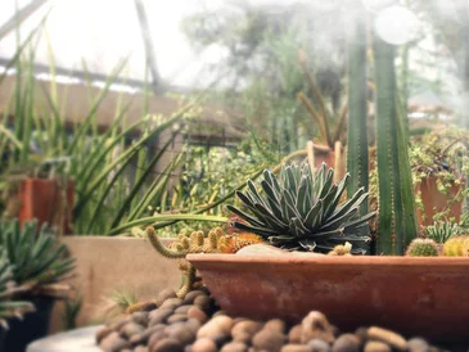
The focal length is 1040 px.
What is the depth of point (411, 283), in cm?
117.5
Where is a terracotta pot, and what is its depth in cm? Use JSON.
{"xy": [388, 289], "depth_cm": 117.9}
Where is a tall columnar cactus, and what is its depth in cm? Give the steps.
Location: (391, 158)
Edges: (383, 40), (398, 253)
Span in pixels = √((398 − 383)² + (253 − 40)²) = 214 px
Actual span ≈ 27.9 cm
Distance from the camera = focal length × actual span / span in pixels = 1040 × 27.9 / 214 = 135.6 cm
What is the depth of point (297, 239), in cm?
135.0
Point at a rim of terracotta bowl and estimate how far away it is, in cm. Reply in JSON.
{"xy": [398, 261], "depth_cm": 116.2}
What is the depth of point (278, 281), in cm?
120.9
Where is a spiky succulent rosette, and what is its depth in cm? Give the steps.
Location: (303, 211)
Edges: (228, 206), (369, 220)
Span in pixels = √((369 − 228)² + (220 − 206)²) = 142 px
Actual span ≈ 18.3 cm
Distance from the camera = focal length × actual span / span in pixels = 1040 × 18.3 / 142 = 134.0 cm
